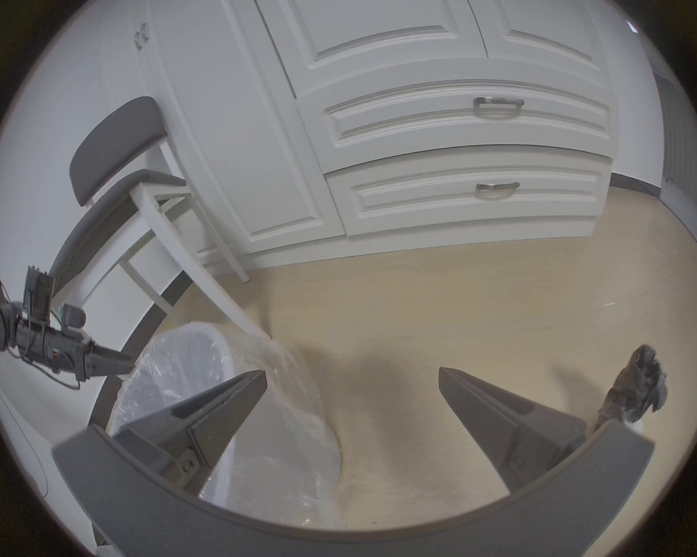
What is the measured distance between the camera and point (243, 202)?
509 mm

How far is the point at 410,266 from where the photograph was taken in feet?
1.58

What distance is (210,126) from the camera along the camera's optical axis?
1.131 ft

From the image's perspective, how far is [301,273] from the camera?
611mm

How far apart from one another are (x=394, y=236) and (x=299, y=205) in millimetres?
276

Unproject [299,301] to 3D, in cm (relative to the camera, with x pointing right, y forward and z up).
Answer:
(-13.5, 51.3, -6.2)

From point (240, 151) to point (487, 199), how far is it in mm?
633

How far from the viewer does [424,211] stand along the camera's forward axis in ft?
1.41

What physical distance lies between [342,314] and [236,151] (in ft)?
1.68

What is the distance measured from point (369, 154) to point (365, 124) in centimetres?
6.5

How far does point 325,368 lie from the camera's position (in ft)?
1.13

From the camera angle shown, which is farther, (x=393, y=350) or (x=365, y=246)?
(x=365, y=246)

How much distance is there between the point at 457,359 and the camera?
28.0 cm

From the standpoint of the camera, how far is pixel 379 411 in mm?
260

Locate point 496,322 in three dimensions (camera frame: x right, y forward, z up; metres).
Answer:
(0.282, 0.296, -0.082)

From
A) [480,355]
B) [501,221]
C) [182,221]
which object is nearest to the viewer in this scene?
[480,355]

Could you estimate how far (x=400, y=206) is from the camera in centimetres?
43.8

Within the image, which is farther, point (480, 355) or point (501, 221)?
point (501, 221)

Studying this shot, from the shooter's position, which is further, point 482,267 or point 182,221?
point 182,221

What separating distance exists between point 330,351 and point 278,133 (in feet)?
1.65

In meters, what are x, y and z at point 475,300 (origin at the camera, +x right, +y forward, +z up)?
(0.267, 0.347, -0.044)

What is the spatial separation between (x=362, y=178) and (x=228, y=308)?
40.4cm

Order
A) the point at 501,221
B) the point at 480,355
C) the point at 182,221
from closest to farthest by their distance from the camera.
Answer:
1. the point at 480,355
2. the point at 501,221
3. the point at 182,221
